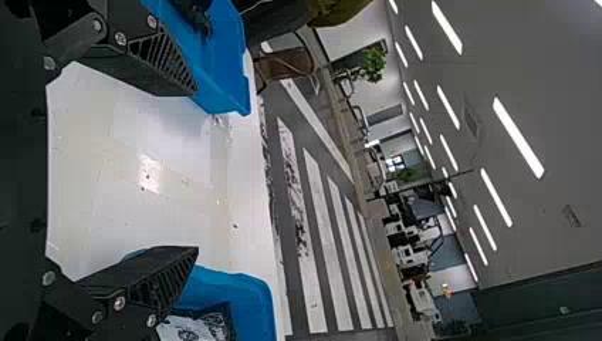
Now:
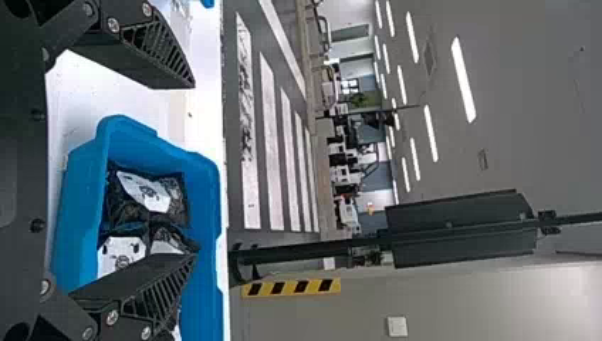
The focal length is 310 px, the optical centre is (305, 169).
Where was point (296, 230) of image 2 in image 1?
[367, 328]
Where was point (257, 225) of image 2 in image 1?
[323, 328]
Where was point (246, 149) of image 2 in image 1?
[301, 244]
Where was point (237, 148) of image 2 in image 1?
[292, 244]
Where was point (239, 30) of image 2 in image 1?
[281, 131]
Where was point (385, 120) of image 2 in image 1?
[440, 190]
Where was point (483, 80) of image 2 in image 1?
[540, 132]
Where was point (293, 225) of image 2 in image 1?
[363, 322]
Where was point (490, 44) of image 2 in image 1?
[535, 96]
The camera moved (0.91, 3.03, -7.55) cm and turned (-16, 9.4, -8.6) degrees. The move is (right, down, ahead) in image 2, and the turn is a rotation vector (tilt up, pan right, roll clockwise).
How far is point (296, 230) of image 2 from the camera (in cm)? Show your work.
Match in image 1: (367, 328)
Lens distortion: small
With the camera's turn undone = (367, 328) rotated by (16, -9.4, 8.6) degrees = (296, 232)
Disparity in y = 232 - 230 = 2 px, too small to triangulate
Depth ≈ 461.2 cm
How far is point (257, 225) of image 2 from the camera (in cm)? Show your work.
Match in image 1: (323, 328)
Lens distortion: small
With the camera's turn undone = (323, 328) rotated by (16, -9.4, 8.6) degrees = (257, 228)
Disparity in y = 228 - 225 = 3 px, too small to triangulate
Depth ≈ 305.4 cm
